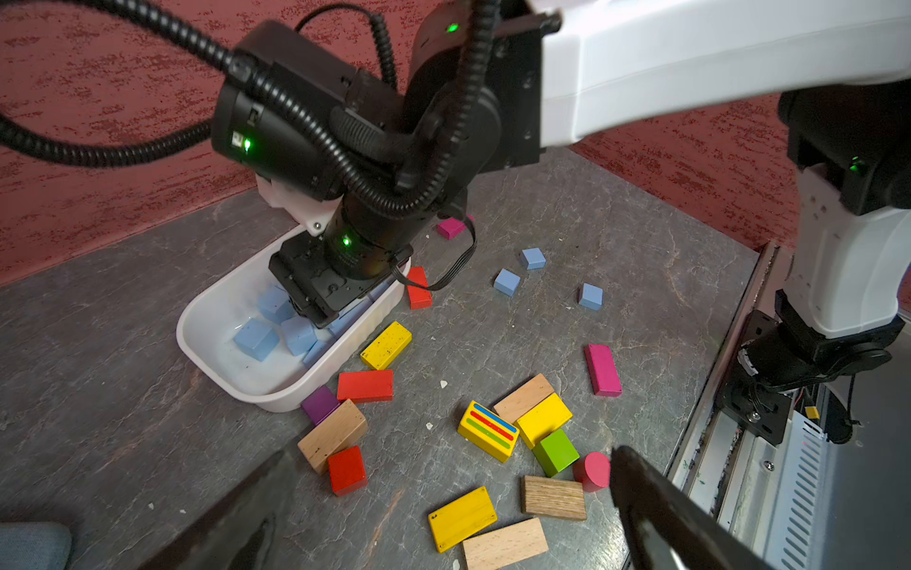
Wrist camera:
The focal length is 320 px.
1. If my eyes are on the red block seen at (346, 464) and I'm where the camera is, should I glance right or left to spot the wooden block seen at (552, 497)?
Right
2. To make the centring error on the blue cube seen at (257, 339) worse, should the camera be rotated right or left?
Right
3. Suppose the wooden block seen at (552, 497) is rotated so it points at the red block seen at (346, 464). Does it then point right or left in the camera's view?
Left
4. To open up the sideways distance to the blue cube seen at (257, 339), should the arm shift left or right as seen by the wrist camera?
Right
